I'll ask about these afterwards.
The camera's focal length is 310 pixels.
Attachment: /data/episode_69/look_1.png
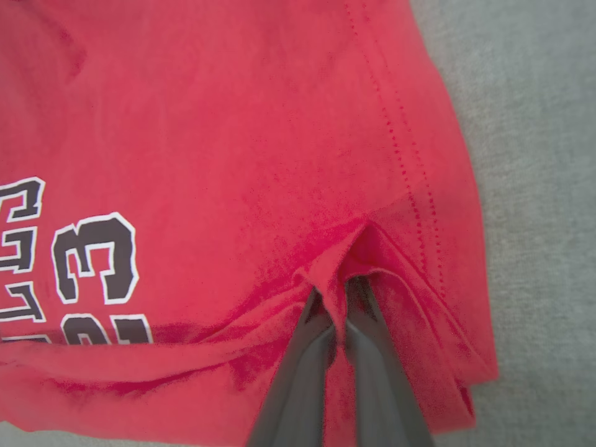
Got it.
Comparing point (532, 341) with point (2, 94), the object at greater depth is point (2, 94).
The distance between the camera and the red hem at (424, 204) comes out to 8 cm.
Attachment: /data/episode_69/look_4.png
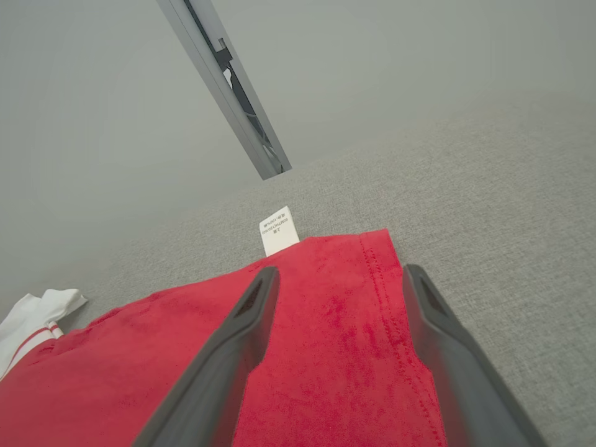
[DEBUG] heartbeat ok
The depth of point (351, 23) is 52 cm.
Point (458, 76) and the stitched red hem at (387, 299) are 57 cm apart.
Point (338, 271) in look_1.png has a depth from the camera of 9 cm.
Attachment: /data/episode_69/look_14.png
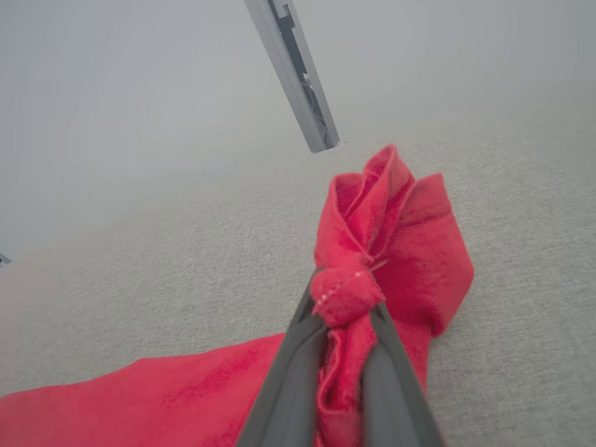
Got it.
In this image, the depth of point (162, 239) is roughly 35 cm.
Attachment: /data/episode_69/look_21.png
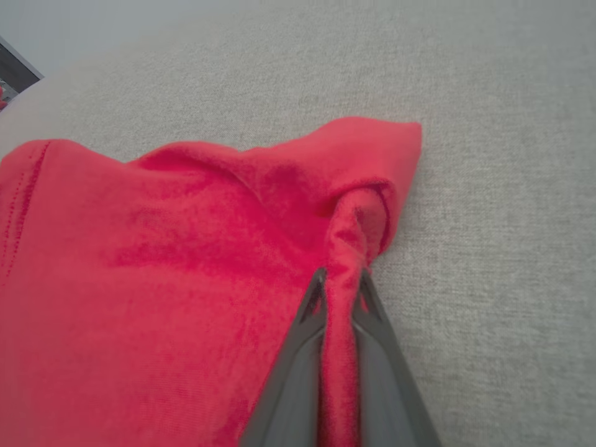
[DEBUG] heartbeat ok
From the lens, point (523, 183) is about 9 cm away.
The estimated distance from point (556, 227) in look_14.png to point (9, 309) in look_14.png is 55 cm.
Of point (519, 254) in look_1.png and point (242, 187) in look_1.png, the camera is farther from point (242, 187) in look_1.png.
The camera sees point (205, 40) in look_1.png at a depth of 12 cm.
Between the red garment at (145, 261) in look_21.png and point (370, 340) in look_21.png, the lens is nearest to point (370, 340) in look_21.png.
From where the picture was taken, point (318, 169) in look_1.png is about 10 cm away.
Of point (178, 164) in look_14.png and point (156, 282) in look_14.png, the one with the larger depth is point (178, 164) in look_14.png.
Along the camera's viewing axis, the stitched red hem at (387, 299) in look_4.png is 15 cm out.
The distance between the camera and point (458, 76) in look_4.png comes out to 55 cm.
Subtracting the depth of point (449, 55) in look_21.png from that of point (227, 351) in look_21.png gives -5 cm.
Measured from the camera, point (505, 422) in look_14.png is 11 cm away.
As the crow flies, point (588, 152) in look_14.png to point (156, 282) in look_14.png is 37 cm.
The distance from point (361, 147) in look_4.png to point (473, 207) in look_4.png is 17 cm.
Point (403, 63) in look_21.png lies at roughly 16 cm from the camera.
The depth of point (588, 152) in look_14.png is 20 cm.
